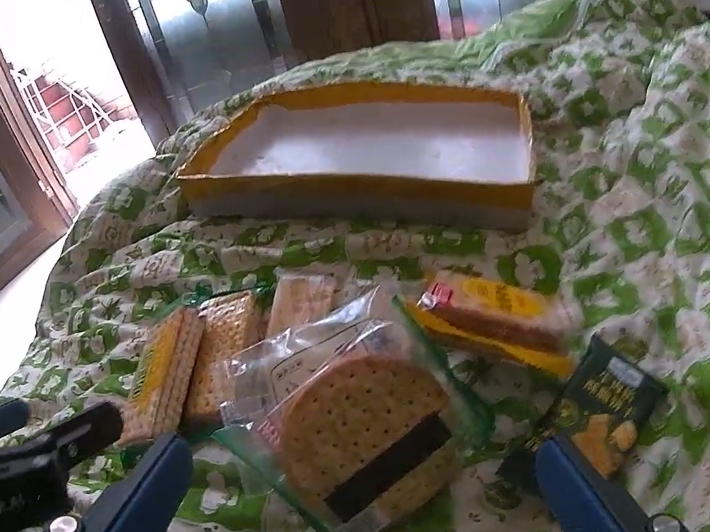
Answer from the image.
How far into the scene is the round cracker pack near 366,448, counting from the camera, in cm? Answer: 15.8
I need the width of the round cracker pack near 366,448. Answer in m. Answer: 0.073
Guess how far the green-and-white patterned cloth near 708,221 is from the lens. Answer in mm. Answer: 184
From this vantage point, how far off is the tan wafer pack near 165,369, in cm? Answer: 20.7
